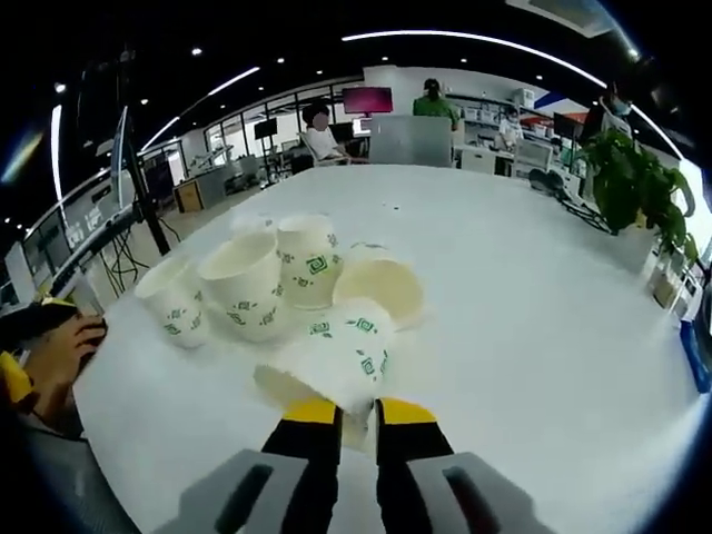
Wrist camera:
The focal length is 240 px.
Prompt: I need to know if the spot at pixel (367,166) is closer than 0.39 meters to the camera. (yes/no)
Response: no

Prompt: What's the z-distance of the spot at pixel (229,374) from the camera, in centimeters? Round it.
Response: 17 centimeters

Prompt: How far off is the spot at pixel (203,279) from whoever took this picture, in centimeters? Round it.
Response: 16 centimeters

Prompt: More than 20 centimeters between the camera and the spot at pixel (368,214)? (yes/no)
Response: yes

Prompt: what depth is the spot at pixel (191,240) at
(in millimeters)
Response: 460 millimeters

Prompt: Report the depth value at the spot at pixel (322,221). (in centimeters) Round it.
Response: 22 centimeters

